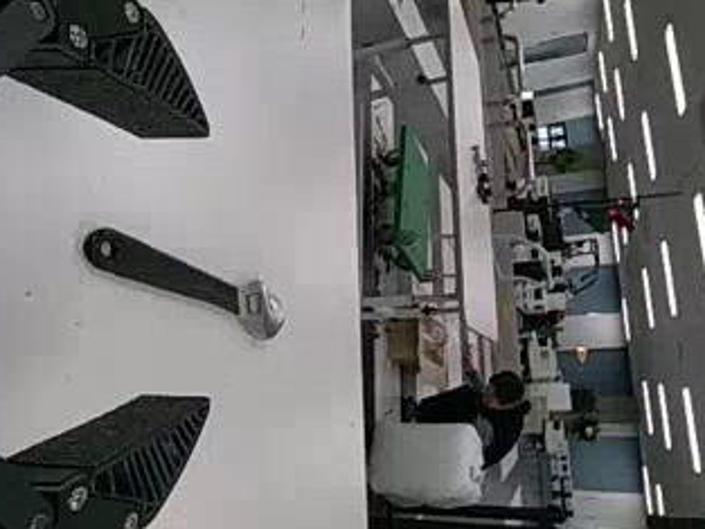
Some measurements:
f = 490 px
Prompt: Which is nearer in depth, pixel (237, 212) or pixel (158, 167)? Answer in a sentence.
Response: Depth-wise, of pixel (237, 212) and pixel (158, 167), the nearer is pixel (158, 167).

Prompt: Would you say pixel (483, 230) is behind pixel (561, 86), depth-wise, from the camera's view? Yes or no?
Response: no

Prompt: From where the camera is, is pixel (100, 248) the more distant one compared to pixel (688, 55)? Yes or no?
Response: no

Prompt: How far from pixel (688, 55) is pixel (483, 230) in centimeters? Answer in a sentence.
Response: The straight-line distance between pixel (483, 230) and pixel (688, 55) is 582.2 cm.

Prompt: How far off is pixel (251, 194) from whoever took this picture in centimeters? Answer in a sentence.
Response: Pixel (251, 194) has a depth from the camera of 44.0 cm.

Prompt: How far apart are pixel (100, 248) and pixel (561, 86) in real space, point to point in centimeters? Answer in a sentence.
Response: Pixel (100, 248) and pixel (561, 86) are 1133.5 cm apart.

